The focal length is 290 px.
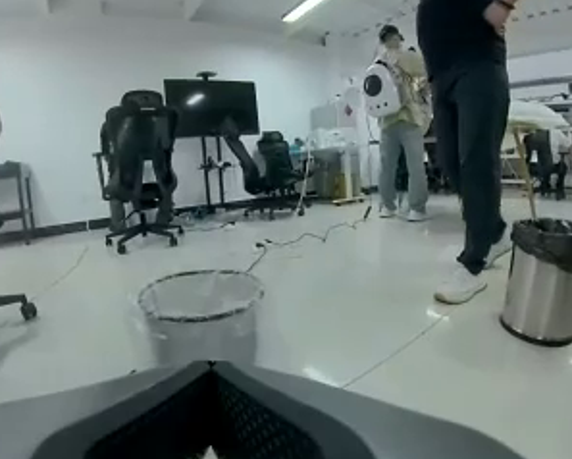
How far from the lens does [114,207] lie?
101.98 inches

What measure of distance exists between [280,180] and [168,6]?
2.895 meters

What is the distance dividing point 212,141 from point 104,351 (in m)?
3.281

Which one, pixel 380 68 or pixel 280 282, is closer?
pixel 280 282

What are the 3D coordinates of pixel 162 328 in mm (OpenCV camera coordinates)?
(-184, 155, 403)

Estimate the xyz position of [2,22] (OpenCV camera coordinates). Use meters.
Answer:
(-3.245, -2.594, 1.973)

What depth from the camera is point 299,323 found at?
920 millimetres

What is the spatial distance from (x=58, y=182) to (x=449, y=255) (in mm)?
3710

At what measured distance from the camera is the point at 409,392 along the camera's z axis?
0.591 m

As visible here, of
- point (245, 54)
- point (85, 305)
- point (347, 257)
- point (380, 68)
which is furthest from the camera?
point (245, 54)

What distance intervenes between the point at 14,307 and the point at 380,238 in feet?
7.003

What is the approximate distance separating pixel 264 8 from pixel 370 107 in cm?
259.2

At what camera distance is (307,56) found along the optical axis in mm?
4589

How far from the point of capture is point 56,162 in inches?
103.38

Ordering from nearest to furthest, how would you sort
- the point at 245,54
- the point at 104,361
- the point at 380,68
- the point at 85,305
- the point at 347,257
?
1. the point at 104,361
2. the point at 85,305
3. the point at 347,257
4. the point at 380,68
5. the point at 245,54

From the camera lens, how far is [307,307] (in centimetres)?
102.3

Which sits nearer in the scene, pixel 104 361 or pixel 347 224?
pixel 104 361

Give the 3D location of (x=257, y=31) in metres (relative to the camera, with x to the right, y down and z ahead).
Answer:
(-0.328, -3.071, 4.013)

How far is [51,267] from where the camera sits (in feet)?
4.964

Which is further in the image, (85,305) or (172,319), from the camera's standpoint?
(85,305)

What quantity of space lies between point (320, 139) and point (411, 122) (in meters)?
1.518

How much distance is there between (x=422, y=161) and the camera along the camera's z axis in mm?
2484

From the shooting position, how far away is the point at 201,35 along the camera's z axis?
3.508 metres
